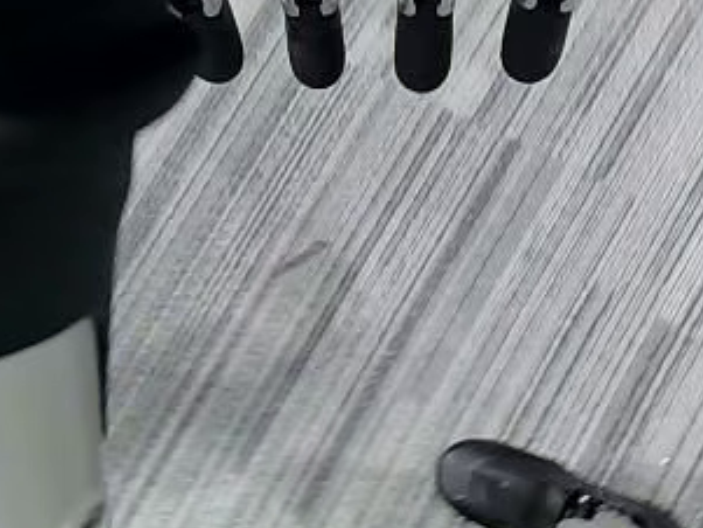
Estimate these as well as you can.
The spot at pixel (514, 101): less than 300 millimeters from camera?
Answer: nope
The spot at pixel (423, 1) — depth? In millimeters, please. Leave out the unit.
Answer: 176
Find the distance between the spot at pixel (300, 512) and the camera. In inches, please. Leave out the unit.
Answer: 23.9
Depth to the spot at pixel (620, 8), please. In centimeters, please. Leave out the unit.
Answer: 62.1
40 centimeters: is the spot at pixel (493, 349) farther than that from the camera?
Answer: yep
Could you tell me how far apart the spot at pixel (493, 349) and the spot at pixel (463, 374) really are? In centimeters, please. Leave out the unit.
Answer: 3.2
